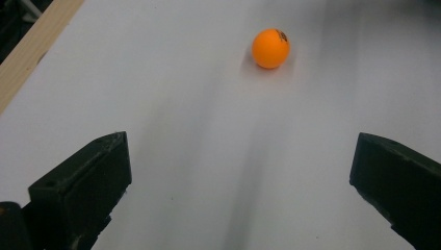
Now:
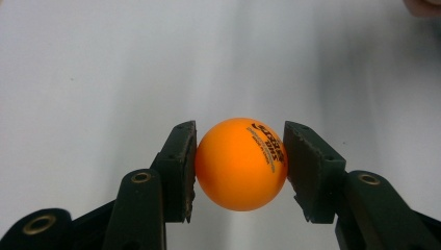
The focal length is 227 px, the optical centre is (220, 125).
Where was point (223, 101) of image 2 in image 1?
[256, 28]
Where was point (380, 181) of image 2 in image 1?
on the gripper
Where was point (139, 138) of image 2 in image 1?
[194, 45]
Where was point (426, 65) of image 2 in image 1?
[417, 16]
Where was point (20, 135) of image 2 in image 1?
[114, 38]
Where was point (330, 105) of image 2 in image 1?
[335, 36]
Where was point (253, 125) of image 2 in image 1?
moved
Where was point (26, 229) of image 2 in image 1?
on the gripper
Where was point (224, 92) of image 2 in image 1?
[258, 23]
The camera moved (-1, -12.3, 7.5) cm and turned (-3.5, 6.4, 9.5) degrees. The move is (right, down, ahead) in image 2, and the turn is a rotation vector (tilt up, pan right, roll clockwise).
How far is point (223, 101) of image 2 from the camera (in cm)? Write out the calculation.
Match in image 1: (256, 28)
Lens distortion: small
Corrected for the turn = (256, 28) rotated by (3.5, -6.4, -9.5) degrees = (213, 9)
Disparity in y = 9 - 101 = -92 px
Pixels from centre = 9 - 125 = -116 px
Depth = (focal length · move down - pixels from centre · move ahead) / disparity = (227 · (-12.3) - (-116) · 7.5) / (-92) = (-2792.1 - (-870)) / (-92) = -1922.1 / (-92) = 20.9 cm
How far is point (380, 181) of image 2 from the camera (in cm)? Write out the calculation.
Match in image 1: it moves with the camera, so can't triangulate
Estimated depth ≈ 6.5 cm
